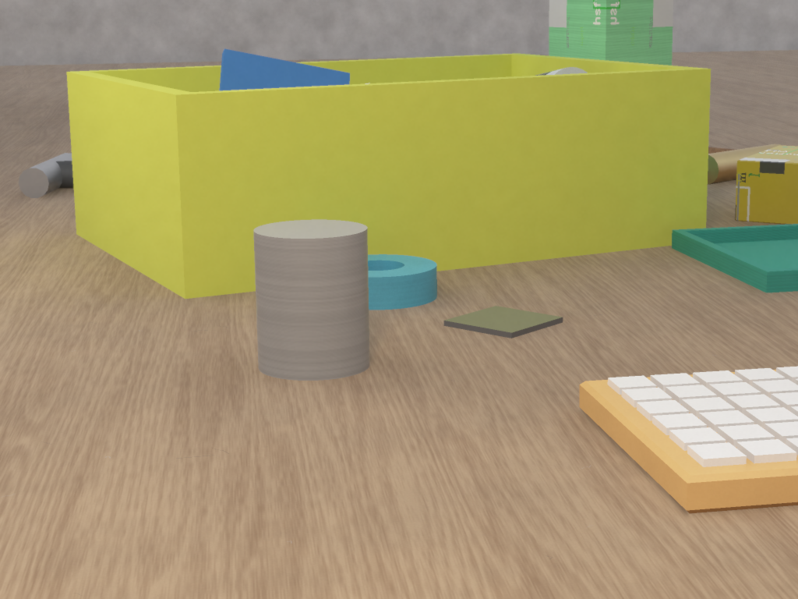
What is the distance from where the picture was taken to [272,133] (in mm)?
884

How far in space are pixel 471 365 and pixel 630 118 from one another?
33.5 cm

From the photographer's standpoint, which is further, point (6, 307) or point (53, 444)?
point (6, 307)

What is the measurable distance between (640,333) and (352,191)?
222 mm

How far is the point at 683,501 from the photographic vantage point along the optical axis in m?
0.520

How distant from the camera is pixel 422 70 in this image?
3.915 feet

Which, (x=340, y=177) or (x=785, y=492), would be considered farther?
(x=340, y=177)

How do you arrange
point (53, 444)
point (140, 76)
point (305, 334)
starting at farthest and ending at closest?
1. point (140, 76)
2. point (305, 334)
3. point (53, 444)

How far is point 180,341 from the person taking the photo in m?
0.777

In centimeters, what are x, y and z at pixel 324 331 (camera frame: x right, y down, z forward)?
(-3.5, 1.5, 69.4)

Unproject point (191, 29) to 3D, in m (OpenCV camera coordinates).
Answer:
(-0.467, -0.607, 3.341)

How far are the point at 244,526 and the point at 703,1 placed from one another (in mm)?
3133

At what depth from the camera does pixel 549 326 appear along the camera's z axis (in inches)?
31.39

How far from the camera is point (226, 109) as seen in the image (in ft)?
2.851

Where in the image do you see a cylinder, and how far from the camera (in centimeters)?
(312, 299), 68.9 centimeters

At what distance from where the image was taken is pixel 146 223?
93.7 centimetres

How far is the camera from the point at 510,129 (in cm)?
95.5

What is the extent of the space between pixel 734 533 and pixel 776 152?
70.8 centimetres
